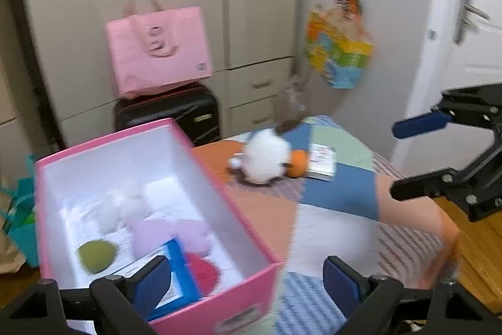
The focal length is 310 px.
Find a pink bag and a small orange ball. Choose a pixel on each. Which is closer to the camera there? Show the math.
Pink bag: pixel (160, 51), depth ~ 90.4 cm
Small orange ball: pixel (299, 157), depth ~ 49.2 cm
Depths: 49.2 < 90.4
Closer: small orange ball
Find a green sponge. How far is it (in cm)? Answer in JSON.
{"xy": [97, 255], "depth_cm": 34.1}
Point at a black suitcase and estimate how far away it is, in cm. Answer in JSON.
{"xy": [192, 104], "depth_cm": 98.1}
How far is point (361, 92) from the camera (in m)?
1.059
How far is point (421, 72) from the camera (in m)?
0.804
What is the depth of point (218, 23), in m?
1.064
